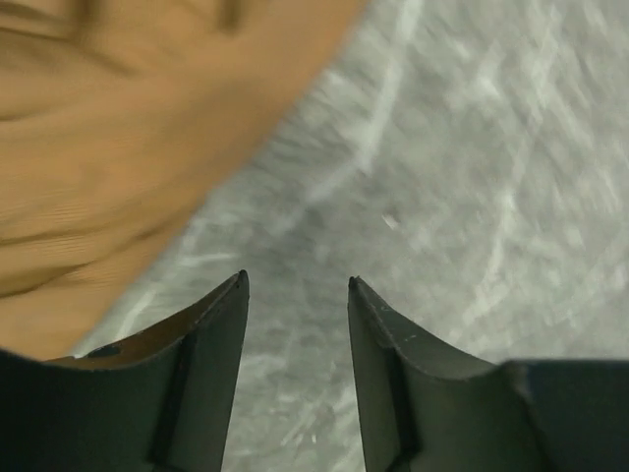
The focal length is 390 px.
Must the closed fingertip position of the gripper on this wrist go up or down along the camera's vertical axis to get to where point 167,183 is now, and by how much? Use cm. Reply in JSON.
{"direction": "up", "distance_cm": 4.4}

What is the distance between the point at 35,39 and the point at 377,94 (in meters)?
0.156

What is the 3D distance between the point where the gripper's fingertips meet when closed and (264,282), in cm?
7.1

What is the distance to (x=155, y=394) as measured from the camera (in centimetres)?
6.4

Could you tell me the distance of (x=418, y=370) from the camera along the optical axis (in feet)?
0.208

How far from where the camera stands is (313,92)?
0.639 ft

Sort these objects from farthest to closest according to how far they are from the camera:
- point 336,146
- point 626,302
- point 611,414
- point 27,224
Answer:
point 626,302 > point 336,146 > point 27,224 > point 611,414

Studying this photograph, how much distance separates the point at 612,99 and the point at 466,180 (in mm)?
125

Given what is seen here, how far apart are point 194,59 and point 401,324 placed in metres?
0.149

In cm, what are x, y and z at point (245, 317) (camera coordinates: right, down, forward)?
(-2.5, 2.9, 14.3)

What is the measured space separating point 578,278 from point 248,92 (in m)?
0.290

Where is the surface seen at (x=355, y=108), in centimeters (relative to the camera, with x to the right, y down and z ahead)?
(2.2, -6.9, 20.4)

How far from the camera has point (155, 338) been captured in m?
0.083

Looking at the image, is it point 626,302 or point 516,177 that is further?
point 626,302

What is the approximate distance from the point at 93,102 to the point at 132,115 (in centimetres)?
1.6

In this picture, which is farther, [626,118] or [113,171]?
[626,118]

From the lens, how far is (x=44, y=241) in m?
0.175

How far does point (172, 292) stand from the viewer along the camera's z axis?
0.660ft

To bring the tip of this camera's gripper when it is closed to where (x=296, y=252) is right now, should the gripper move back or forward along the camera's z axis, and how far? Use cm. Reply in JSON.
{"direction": "forward", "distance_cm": 6.8}

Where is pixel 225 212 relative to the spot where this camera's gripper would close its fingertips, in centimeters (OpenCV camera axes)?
(-3.9, -3.1, 4.9)

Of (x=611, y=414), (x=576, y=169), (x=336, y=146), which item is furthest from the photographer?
(x=576, y=169)

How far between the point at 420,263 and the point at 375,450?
17.4 cm

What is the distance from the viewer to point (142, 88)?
0.170 meters

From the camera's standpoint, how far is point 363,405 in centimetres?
10.6

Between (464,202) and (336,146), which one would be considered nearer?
(336,146)

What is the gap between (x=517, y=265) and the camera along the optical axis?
278 mm

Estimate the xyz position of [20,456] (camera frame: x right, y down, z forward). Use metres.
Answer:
(-0.031, 0.023, 0.040)
